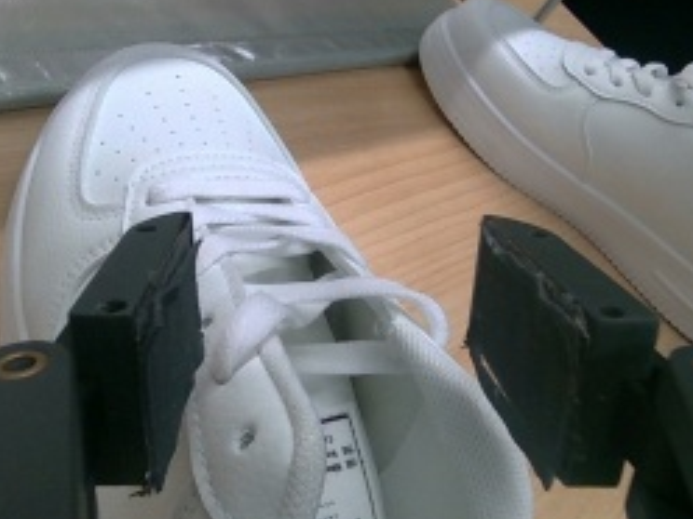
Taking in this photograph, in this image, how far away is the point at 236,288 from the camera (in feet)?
0.459

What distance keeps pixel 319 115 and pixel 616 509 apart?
0.235 metres

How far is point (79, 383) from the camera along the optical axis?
0.247 ft

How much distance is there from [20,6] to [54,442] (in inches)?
10.60

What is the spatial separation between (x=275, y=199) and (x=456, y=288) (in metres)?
0.152

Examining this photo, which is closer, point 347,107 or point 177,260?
point 177,260

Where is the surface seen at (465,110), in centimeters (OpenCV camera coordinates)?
(7.0, -8.9, 36.8)

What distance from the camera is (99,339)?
0.074 metres

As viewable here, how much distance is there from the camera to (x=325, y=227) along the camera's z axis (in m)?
0.166

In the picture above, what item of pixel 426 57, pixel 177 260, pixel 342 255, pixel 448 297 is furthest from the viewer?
pixel 426 57

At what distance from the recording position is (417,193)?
32.9 cm

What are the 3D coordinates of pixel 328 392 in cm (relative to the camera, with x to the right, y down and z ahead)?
(-0.5, 3.5, 15.9)

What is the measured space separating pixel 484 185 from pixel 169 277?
0.985ft

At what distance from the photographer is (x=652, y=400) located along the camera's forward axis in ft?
0.252

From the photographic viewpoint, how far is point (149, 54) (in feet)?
0.683

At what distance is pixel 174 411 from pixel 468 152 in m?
0.318

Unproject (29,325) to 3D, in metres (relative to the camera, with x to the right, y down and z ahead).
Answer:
(-0.086, 0.018, 0.158)

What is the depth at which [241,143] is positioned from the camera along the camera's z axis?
19.5 centimetres

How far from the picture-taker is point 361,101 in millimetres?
352

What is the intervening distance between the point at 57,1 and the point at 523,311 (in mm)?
275

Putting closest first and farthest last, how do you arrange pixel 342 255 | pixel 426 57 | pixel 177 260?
pixel 177 260
pixel 342 255
pixel 426 57
